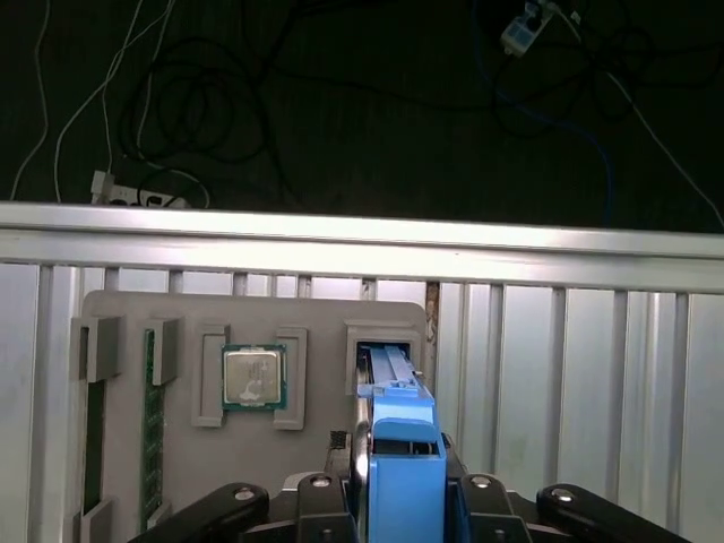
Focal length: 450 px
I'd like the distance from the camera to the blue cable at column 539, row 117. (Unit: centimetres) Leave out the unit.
112.4
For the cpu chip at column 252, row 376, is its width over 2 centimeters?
Yes.
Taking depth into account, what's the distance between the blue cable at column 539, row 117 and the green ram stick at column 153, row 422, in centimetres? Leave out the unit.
114.7
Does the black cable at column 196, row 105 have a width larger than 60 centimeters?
No.
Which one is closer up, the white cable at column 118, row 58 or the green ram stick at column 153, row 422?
green ram stick
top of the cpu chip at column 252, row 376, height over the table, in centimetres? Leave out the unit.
2.0
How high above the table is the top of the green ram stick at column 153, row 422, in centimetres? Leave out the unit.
2.6
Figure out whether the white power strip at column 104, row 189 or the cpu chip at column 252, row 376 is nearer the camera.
cpu chip
